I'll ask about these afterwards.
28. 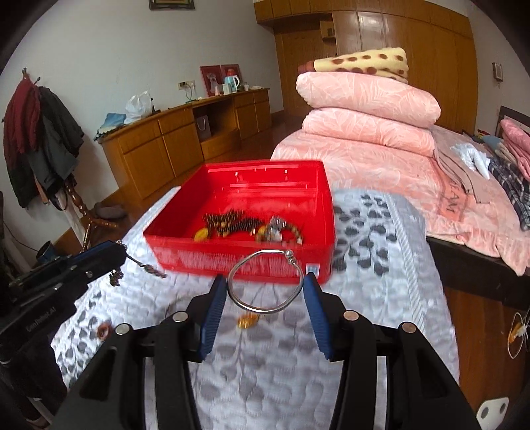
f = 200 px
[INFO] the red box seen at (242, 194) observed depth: 41.6 cm
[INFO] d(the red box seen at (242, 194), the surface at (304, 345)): 31.3 cm
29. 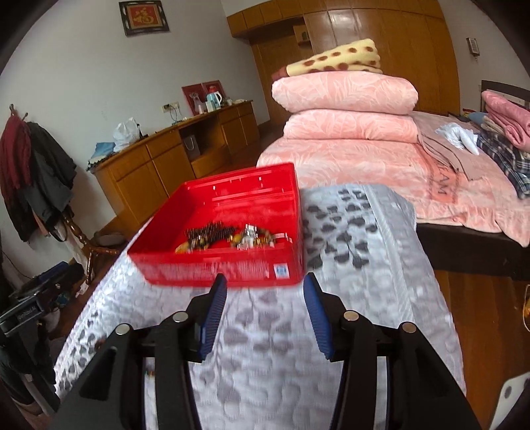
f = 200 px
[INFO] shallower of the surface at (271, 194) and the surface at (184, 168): the surface at (271, 194)
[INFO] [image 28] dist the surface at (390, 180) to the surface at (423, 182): 13.0 cm
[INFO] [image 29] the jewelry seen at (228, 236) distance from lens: 32.6 cm
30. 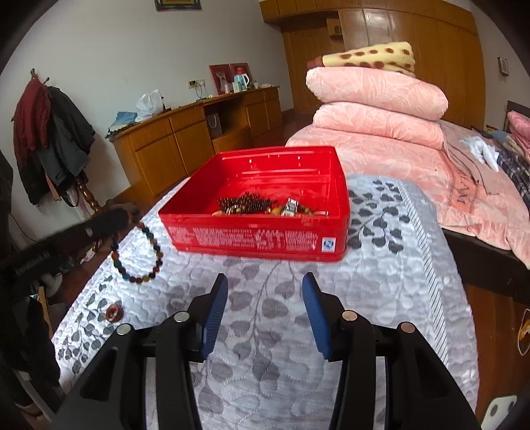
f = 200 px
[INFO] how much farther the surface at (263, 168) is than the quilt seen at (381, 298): 23.5 cm
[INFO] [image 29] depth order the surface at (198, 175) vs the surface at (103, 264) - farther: the surface at (198, 175)
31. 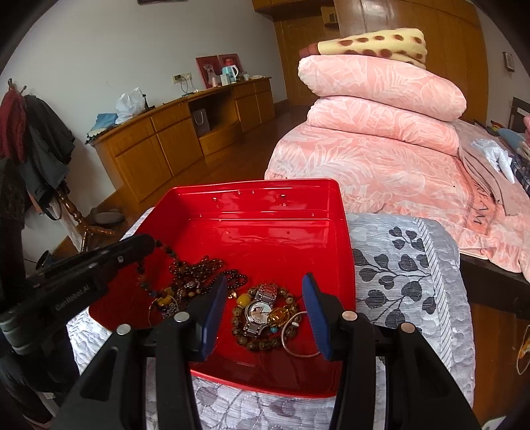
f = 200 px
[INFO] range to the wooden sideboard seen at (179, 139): 147.0 cm
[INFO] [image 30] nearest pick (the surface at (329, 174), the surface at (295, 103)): the surface at (329, 174)
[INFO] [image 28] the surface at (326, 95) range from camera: 71.0 cm
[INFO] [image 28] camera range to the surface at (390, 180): 58.7 cm
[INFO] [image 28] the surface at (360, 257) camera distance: 25.6 cm
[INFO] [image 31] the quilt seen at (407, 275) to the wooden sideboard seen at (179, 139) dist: 173.1 cm
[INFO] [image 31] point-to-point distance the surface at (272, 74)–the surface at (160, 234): 378.1 cm
